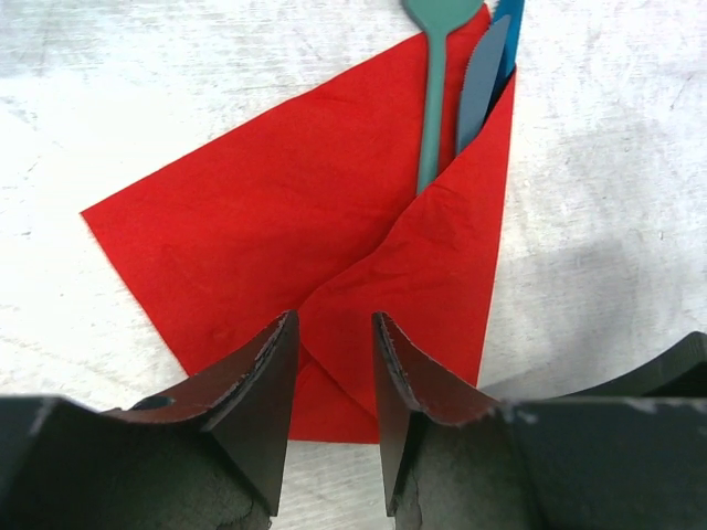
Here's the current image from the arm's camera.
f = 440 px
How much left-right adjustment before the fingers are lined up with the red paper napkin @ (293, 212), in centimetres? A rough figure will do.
Left by 2 centimetres

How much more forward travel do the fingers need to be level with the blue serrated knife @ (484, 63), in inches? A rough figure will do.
Approximately 4 inches

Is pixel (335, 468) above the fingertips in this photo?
No

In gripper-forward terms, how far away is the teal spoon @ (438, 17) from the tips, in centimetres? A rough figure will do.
Approximately 13 centimetres

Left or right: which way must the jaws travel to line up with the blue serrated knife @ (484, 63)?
Right

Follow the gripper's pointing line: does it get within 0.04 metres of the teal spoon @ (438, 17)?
No

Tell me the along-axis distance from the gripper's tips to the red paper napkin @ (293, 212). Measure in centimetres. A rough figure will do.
Approximately 6 centimetres

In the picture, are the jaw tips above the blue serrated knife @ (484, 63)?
No

